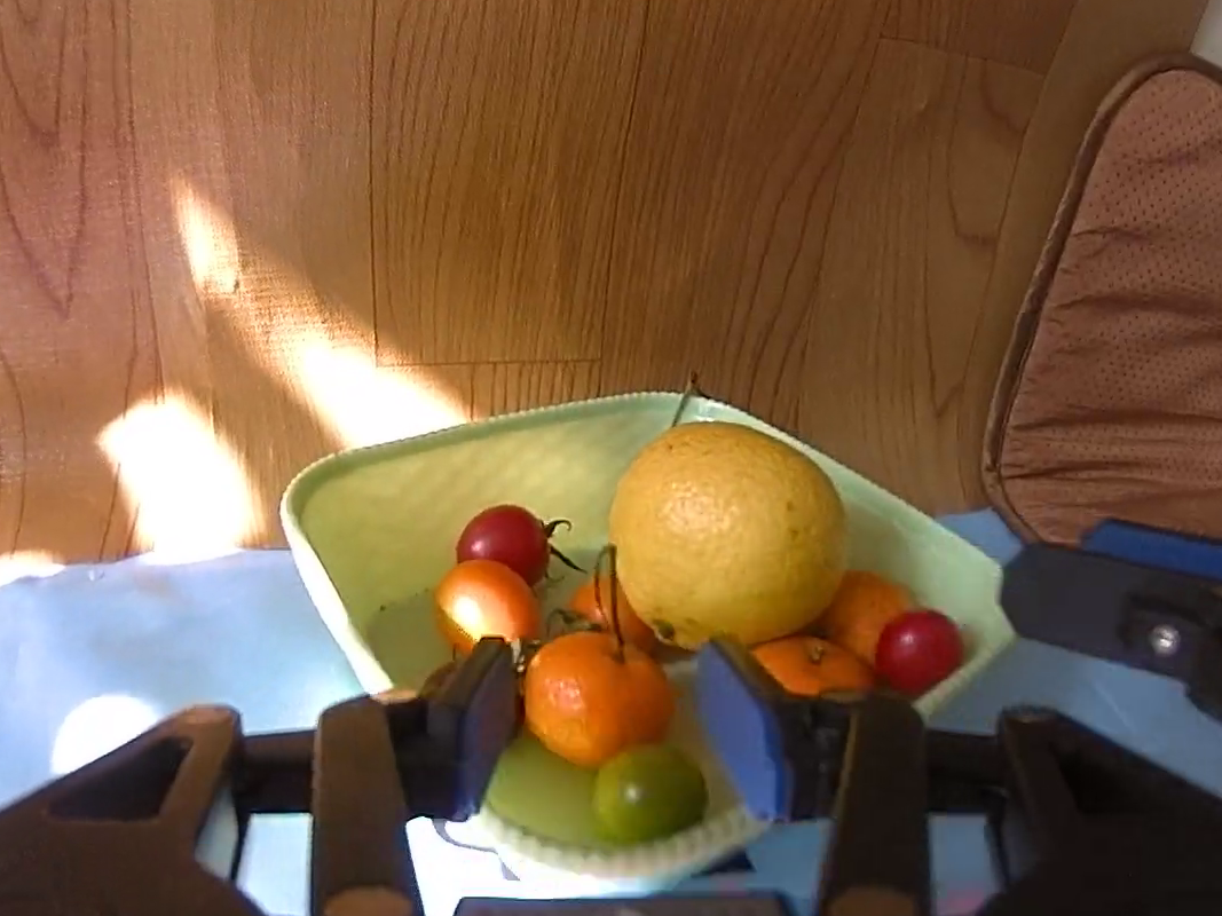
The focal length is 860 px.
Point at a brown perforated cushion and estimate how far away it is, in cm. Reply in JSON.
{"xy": [1196, 314], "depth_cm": 37.3}
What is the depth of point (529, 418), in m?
0.300
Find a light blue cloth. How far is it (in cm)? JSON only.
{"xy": [28, 657], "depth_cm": 22.1}
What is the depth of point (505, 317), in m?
0.325
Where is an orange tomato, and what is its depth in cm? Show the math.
Position in the image: (486, 606)
Edge pixels: (436, 611), (535, 592)
Size in the image = √((535 − 436)² + (611 − 592)²) = 101 px
Actual size ≈ 3.0 cm
Depth = focal length × actual size ÷ size in the image = 860 × 3.0 ÷ 101 = 25.5 cm
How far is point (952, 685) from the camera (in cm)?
18.8
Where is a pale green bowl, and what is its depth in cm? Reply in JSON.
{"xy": [337, 497], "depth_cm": 25.7}
